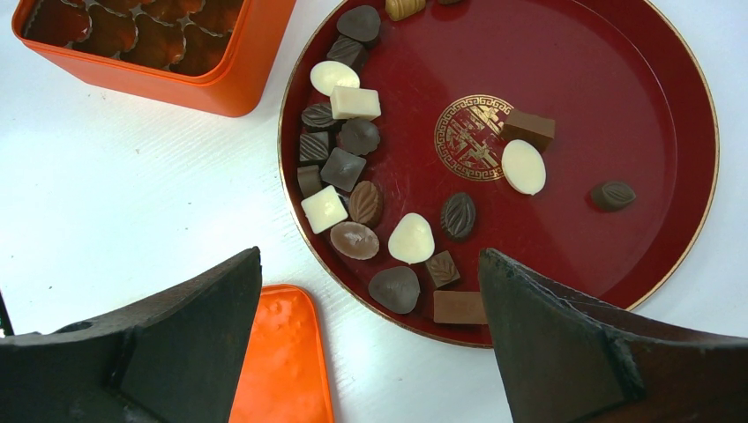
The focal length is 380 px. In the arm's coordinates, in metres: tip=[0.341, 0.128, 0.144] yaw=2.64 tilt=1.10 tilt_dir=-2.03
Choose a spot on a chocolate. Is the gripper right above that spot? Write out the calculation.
Chocolate: pixel (393, 285)
Spot straight below the gripper: (382, 272)
Gap right in the image ≈ 0.008 m
Gap up in the image ≈ -0.010 m
Image right, in the arm's axes = (cos(yaw), sin(yaw)) = (cos(2.64), sin(2.64)) = (-0.877, 0.481)
Image up, in the arm's axes = (-sin(yaw), cos(yaw)) = (-0.481, -0.877)
Move = gap right * image right + gap up * image up = 0.008 * (-0.877, 0.481) + (-0.010) * (-0.481, -0.877) = (-0.002, 0.013) m
New position = tip + move = (0.341, 0.128) + (-0.002, 0.013) = (0.339, 0.141) m
Distance to move = sqrt((-0.002)^2 + 0.013^2) = 0.013 m
Lined up (within 0.02 m)? 0.013 < 0.02, so yes
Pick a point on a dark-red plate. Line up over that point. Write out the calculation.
Dark-red plate: pixel (585, 62)
Spot straight below the gripper: (382, 272)
Gap right in the image ≈ 0.158 m
Gap up in the image ≈ 0.161 m
Image right, in the arm's axes = (cos(yaw), sin(yaw)) = (cos(2.64), sin(2.64)) = (-0.877, 0.481)
Image up, in the arm's axes = (-sin(yaw), cos(yaw)) = (-0.481, -0.877)
Move = gap right * image right + gap up * image up = 0.158 * (-0.877, 0.481) + 0.161 * (-0.481, -0.877) = (-0.216, -0.065) m
New position = tip + move = (0.341, 0.128) + (-0.216, -0.065) = (0.125, 0.063) m
Distance to move = sqrt((-0.216)^2 + (-0.065)^2) = 0.226 m
Lined up before moving (within 0.02 m)? 0.226 >= 0.02, so no
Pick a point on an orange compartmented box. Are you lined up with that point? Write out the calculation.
Orange compartmented box: pixel (164, 50)
Spot straight below the gripper: (382, 272)
Gap right in the image ≈ -0.179 m
Gap up in the image ≈ 0.183 m
Image right, in the arm's axes = (cos(yaw), sin(yaw)) = (cos(2.64), sin(2.64)) = (-0.877, 0.481)
Image up, in the arm's axes = (-sin(yaw), cos(yaw)) = (-0.481, -0.877)
Move = gap right * image right + gap up * image up = -0.179 * (-0.877, 0.481) + 0.183 * (-0.481, -0.877) = (0.069, -0.247) m
New position = tip + move = (0.341, 0.128) + (0.069, -0.247) = (0.410, -0.119) m
Distance to move = sqrt(0.069^2 + (-0.247)^2) = 0.256 m
Lined up (within 0.02 m)? 0.256 >= 0.02, so no
